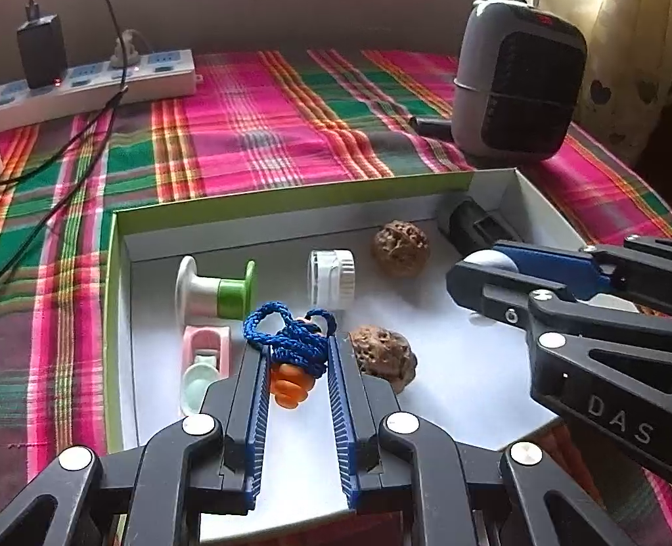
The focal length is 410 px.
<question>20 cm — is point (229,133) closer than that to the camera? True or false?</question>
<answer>False</answer>
